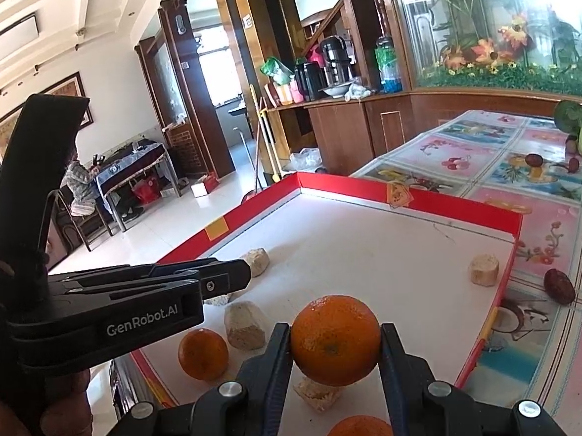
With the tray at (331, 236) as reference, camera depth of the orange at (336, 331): closer.
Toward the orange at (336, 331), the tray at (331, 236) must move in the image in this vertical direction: down.
